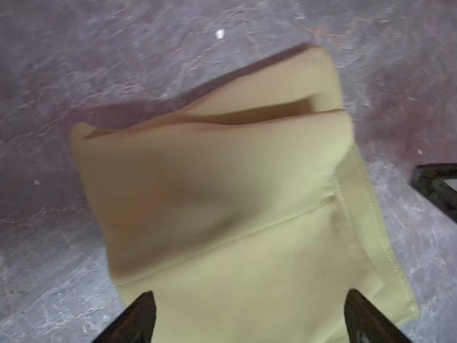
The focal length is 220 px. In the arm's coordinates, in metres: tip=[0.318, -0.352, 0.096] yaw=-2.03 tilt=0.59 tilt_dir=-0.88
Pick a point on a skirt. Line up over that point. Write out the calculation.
Skirt: at (244, 221)
Where the gripper would land: (223, 260)
Offset right in the picture ≈ 0.014 m
Offset up in the picture ≈ 0.027 m
Picture right, in the arm's axes = (cos(yaw), sin(yaw)) = (cos(-2.03), sin(-2.03)) = (-0.443, -0.896)
Picture up, in the arm's axes = (-sin(yaw), cos(yaw)) = (0.896, -0.443)
Move = offset right × picture right + offset up × picture up = 0.014 × (-0.443, -0.896) + 0.027 × (0.896, -0.443) = (0.018, -0.025) m
New position = tip + move = (0.318, -0.352) + (0.018, -0.025) = (0.336, -0.377) m
Distance to move = √(0.018² + (-0.025)²) = 0.031 m
Already lined up (within 0.02 m)? 0.031 ≥ 0.02, so no
